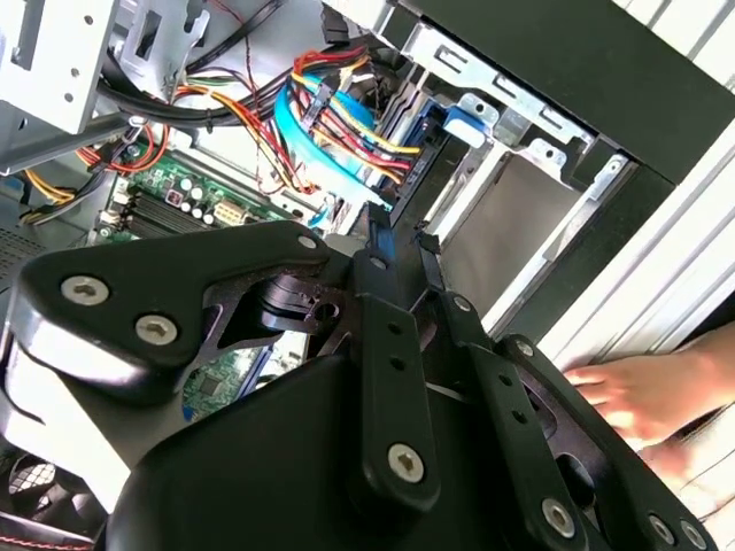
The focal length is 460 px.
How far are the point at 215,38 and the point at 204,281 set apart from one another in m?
0.29

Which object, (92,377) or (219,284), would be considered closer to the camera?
(92,377)

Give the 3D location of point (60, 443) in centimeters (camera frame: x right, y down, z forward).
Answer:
(-4.8, 2.7, 7.1)

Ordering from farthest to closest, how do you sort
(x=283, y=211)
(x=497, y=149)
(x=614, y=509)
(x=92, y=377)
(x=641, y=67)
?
(x=283, y=211) > (x=497, y=149) > (x=641, y=67) > (x=614, y=509) > (x=92, y=377)

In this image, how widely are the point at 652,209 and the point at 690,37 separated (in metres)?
0.22

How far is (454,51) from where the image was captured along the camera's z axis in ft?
0.54

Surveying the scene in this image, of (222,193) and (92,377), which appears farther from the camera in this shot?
(222,193)

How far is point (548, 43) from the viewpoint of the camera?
0.16 meters

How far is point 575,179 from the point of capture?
18.5cm

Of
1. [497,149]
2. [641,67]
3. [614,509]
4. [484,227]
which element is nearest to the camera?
[614,509]

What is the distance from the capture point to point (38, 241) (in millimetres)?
333

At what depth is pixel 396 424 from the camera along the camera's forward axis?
0.228ft

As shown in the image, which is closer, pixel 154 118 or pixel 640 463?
pixel 640 463

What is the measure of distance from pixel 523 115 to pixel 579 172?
0.04 m

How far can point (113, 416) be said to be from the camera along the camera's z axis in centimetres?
6.4

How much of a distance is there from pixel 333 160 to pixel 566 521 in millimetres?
135

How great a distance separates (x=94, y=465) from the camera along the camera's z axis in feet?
0.21

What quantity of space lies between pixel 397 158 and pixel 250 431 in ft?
0.49

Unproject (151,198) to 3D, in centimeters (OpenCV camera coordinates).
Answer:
(-16.2, -5.7, 34.2)

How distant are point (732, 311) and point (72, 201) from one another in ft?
1.93

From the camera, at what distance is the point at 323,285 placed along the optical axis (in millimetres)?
110

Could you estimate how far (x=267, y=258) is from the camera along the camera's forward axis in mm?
98

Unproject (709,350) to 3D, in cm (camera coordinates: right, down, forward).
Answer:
(32.9, 7.4, 43.0)
